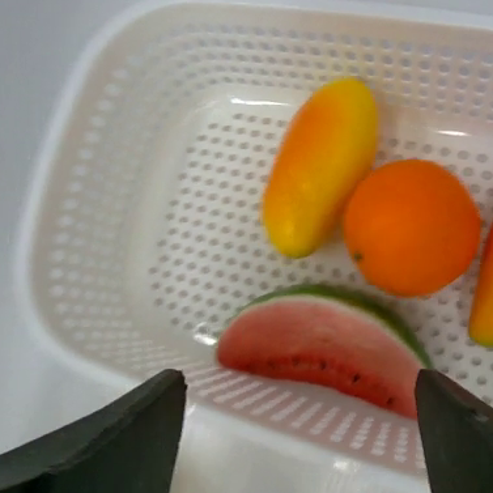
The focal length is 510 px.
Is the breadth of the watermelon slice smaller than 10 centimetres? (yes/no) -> Yes
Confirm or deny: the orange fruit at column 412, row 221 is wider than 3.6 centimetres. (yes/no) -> Yes
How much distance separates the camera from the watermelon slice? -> 31.0 centimetres
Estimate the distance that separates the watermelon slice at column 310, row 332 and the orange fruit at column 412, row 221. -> 8.9 centimetres
